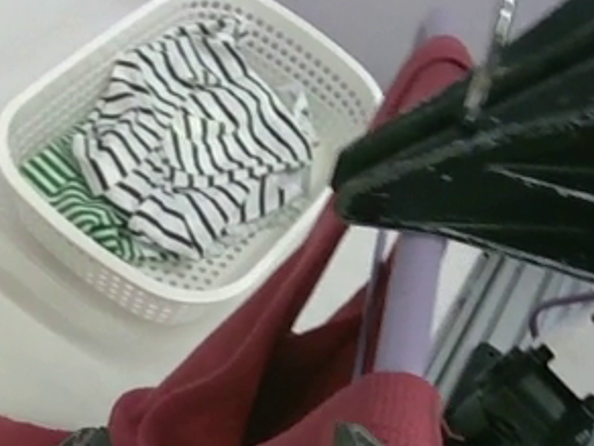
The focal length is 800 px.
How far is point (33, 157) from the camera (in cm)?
65.5
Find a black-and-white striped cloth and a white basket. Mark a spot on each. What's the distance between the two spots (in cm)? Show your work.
Black-and-white striped cloth: pixel (192, 145), depth ≈ 72.3 cm
White basket: pixel (287, 49), depth ≈ 78.2 cm
Gap in the image plane ≈ 14.3 cm
Depth gap = 78.2 − 72.3 = 5.9 cm
Total distance = √(gap in the image plane² + depth gap²) = √(14.3² + 5.9²) = 15.5 cm
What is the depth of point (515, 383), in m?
0.573
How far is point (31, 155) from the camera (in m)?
0.654
